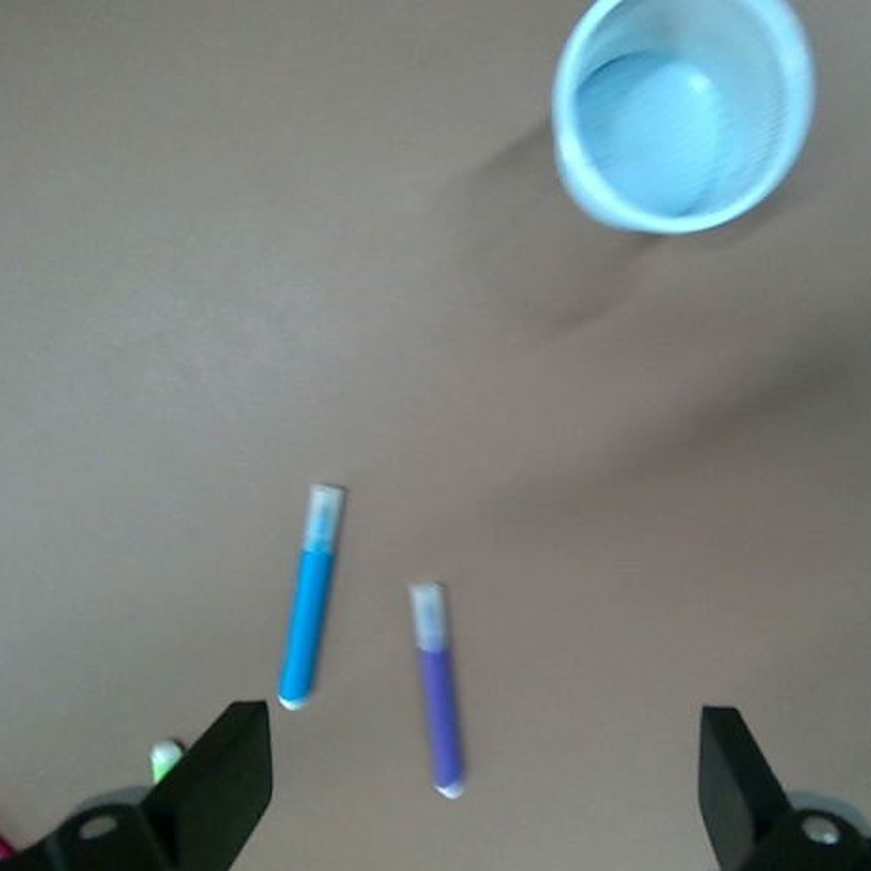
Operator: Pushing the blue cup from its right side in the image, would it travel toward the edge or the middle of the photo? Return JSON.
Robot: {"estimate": "the middle"}
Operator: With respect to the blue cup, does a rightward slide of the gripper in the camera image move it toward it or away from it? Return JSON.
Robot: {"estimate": "toward it"}
